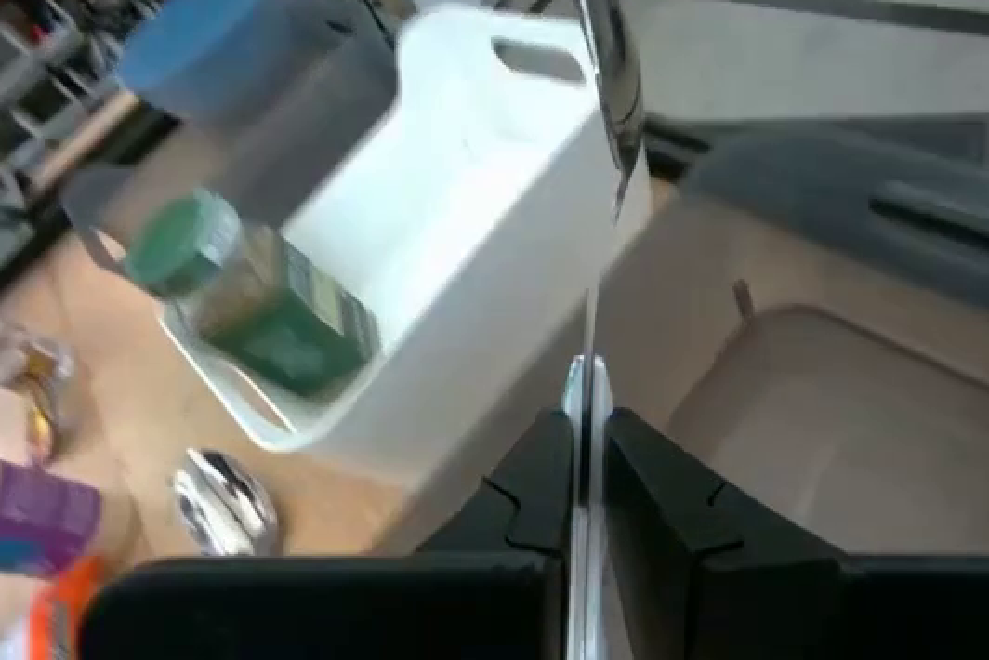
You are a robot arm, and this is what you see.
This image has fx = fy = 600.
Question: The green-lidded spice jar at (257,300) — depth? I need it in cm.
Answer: 23.3 centimetres

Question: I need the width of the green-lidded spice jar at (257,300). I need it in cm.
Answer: 5.0 centimetres

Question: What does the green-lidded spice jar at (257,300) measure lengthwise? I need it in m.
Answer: 0.101 metres

